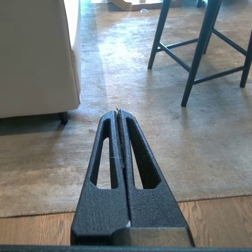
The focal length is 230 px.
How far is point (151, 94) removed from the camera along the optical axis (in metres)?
1.259

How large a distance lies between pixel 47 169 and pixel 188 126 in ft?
2.236

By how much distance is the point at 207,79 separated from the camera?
1153 mm

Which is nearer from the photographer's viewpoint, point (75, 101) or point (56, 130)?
point (75, 101)

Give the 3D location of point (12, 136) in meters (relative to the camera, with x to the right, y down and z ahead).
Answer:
(-0.551, 0.054, 1.032)

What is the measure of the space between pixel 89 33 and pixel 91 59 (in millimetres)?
350

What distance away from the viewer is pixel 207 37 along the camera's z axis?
0.990 metres

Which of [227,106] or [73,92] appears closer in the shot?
[73,92]

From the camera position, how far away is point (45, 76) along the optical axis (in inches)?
32.02

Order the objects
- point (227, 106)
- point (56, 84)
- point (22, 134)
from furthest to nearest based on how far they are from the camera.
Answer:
point (227, 106)
point (22, 134)
point (56, 84)

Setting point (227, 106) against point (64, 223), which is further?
point (227, 106)

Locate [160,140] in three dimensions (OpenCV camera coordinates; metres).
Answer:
(0.151, 0.068, 1.053)

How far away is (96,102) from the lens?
3.965ft

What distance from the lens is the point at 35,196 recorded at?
0.845 metres

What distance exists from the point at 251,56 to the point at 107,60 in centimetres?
79.9

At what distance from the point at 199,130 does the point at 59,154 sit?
65.2 centimetres

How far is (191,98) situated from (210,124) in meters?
0.190

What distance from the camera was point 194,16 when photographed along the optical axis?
1.877 m

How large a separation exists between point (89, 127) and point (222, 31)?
129.5 centimetres

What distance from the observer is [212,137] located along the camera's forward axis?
107.3 cm

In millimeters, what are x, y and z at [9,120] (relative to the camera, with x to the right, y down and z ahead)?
(-602, -29, 1099)

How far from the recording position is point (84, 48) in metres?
1.547

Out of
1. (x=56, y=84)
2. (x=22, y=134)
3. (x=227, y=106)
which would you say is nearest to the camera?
(x=56, y=84)
